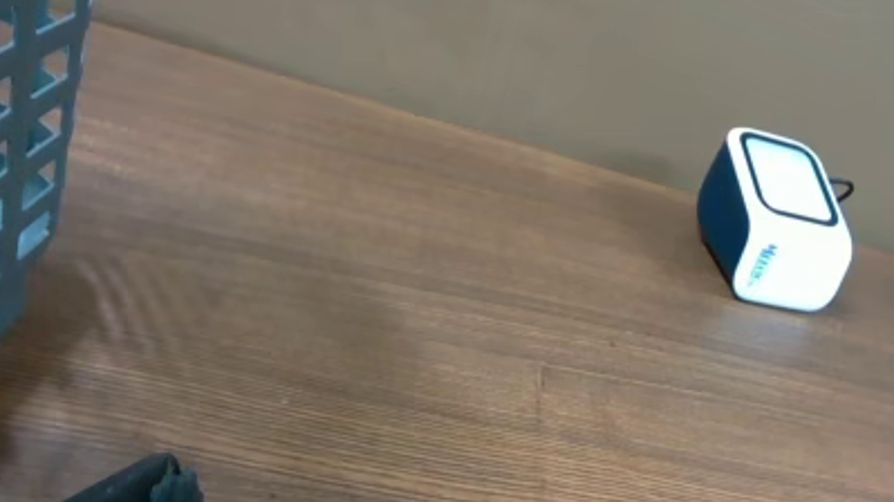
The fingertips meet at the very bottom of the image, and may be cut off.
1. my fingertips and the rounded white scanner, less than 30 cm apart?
No.
